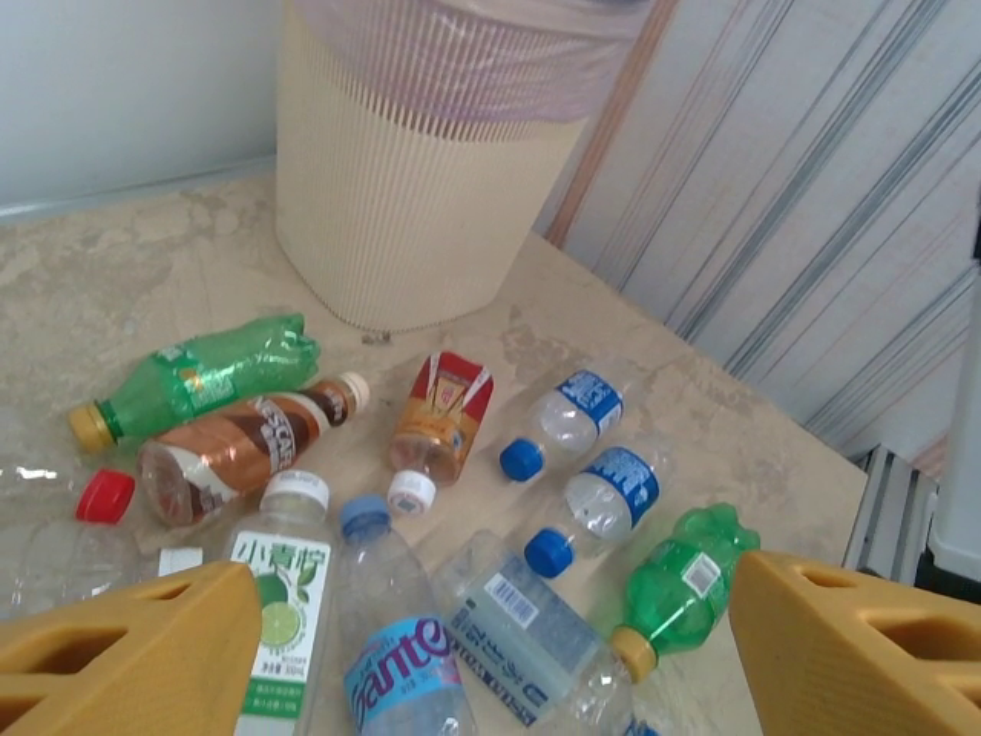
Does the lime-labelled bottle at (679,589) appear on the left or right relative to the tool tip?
Right for the lime-labelled bottle at (679,589).
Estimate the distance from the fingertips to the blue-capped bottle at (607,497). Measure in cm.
Close to 34.7cm.
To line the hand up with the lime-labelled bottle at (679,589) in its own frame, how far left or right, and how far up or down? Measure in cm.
You'd move 12.4cm right and 22.7cm down.
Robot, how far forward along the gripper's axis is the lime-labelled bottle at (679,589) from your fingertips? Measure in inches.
About 8.4in.
